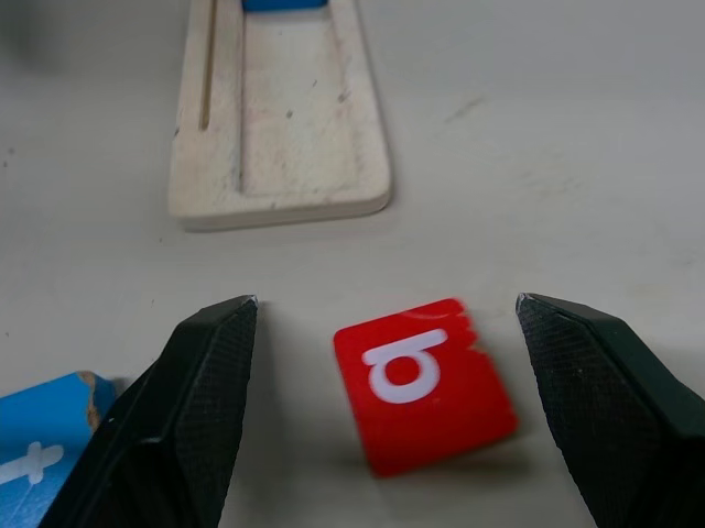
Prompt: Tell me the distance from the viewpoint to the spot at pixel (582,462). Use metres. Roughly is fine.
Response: 0.07 m.

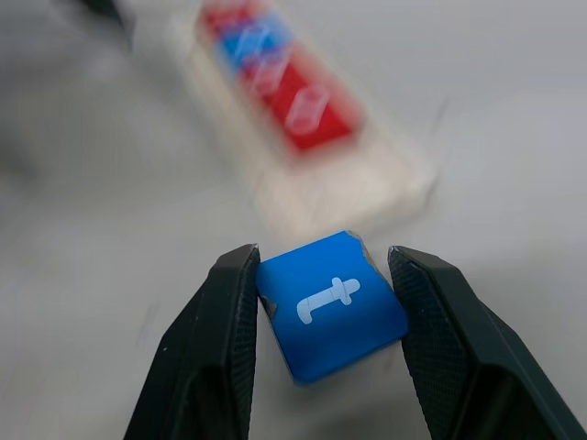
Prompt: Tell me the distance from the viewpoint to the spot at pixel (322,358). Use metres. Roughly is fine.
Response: 0.08 m.

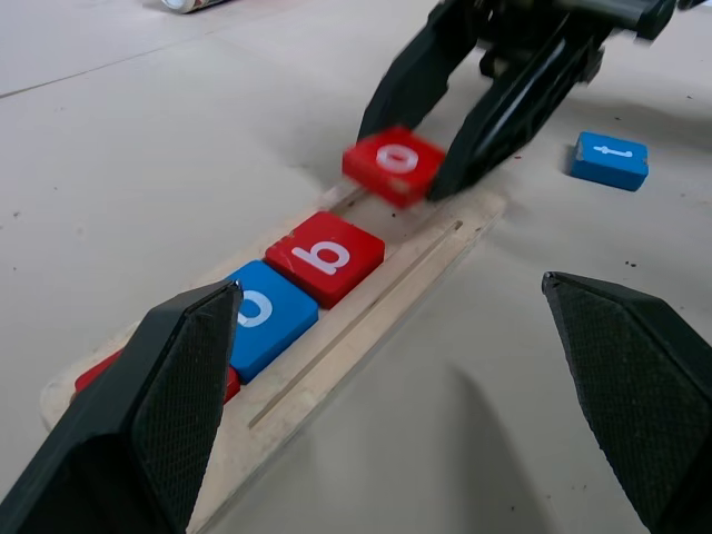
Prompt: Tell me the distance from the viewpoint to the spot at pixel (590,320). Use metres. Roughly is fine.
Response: 0.08 m.

